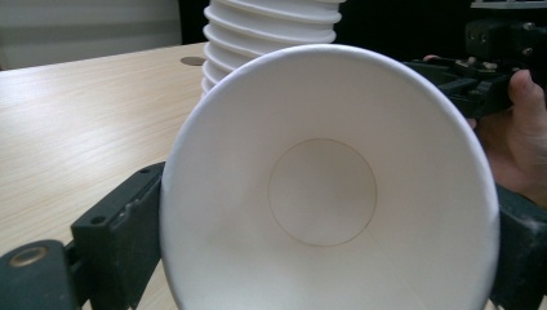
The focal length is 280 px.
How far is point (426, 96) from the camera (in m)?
0.068
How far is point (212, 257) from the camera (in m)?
0.085
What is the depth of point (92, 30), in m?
1.357
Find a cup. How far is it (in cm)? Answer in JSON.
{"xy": [323, 187], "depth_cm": 9.9}
